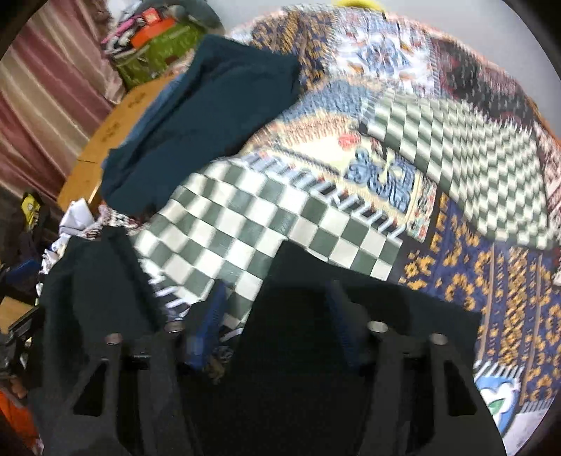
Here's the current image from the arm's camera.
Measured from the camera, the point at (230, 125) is 234 millimetres away.
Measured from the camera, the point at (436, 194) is 134 millimetres away.
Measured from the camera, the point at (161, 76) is 599 millimetres away.
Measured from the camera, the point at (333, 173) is 132 millimetres away.
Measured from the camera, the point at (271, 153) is 141 millimetres away.
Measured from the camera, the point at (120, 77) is 951 millimetres away.
